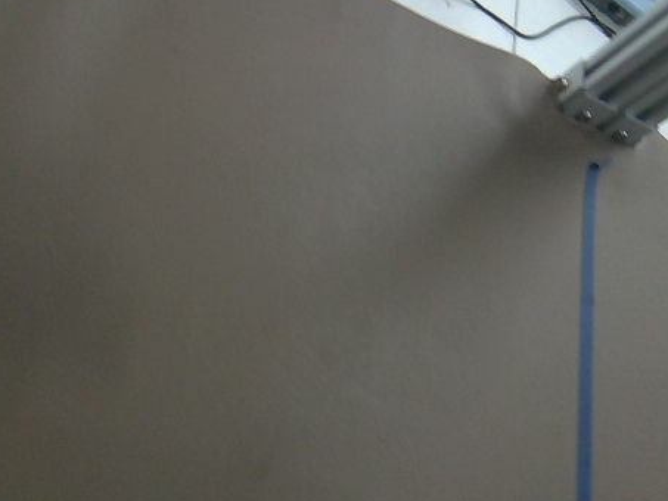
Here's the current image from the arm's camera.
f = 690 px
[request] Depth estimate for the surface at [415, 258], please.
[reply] About 373 mm.
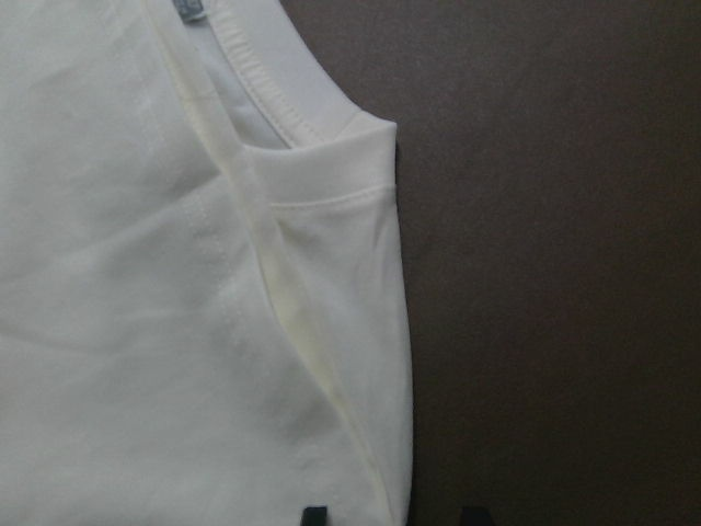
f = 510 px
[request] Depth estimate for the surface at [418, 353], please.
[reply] About 166 mm.
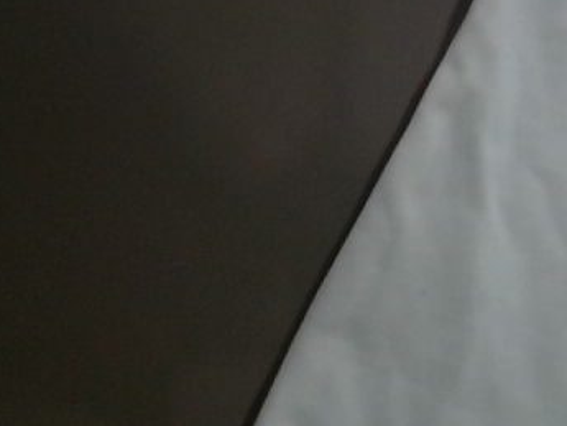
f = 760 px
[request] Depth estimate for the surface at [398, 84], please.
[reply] About 206 mm.
